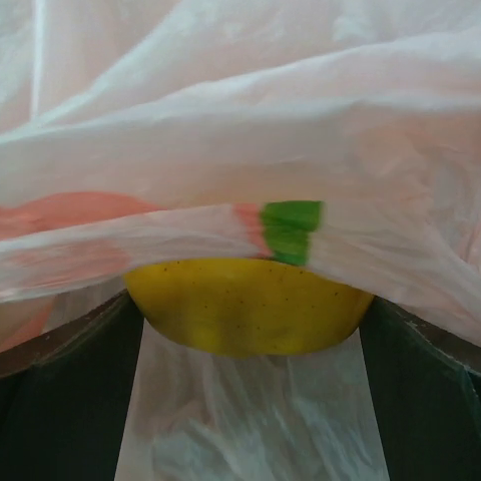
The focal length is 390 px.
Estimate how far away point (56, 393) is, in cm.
8.1
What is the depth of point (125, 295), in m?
0.130
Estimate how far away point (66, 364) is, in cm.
8.5
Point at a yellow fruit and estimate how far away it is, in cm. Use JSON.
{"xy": [245, 314], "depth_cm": 11.1}
